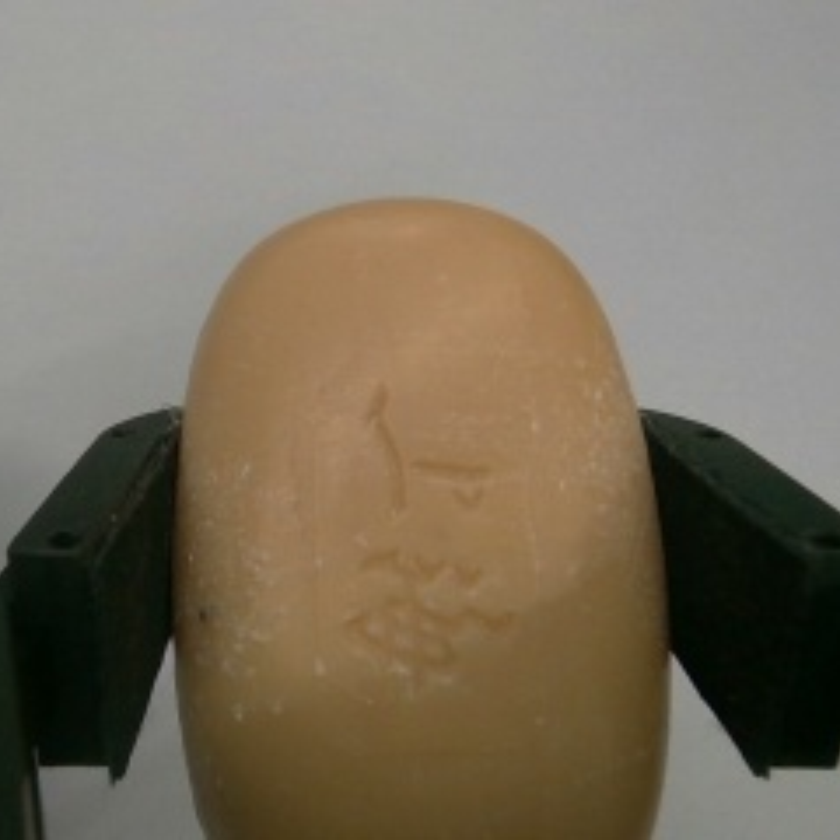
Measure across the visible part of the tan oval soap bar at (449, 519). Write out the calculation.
Actual span ≈ 5.0 cm
Endpoints: (180, 519), (656, 519)
Span in the image = 656 - 180 = 476 px
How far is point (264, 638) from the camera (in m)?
0.071
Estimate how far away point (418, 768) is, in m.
0.067
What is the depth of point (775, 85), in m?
0.295
